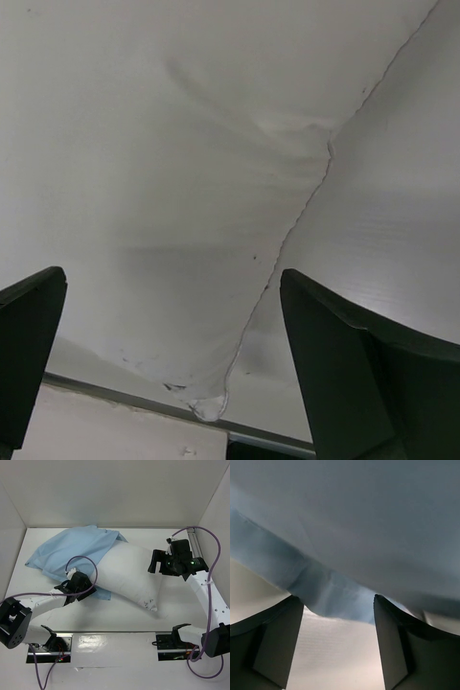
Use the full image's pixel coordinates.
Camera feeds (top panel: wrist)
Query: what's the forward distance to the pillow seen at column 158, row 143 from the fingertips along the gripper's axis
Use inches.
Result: Close to 3.5 in.
